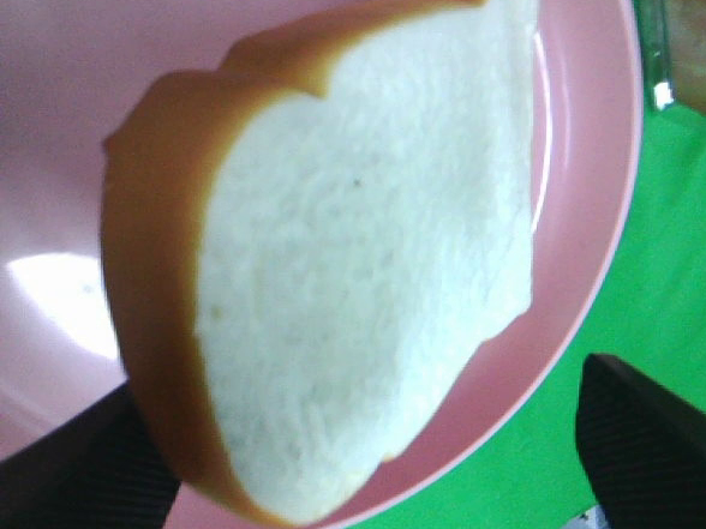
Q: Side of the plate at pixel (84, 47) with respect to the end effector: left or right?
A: Left.
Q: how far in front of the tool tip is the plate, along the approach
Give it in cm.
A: 3.7 cm.
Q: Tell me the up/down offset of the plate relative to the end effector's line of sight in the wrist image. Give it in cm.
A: Up 6.6 cm.
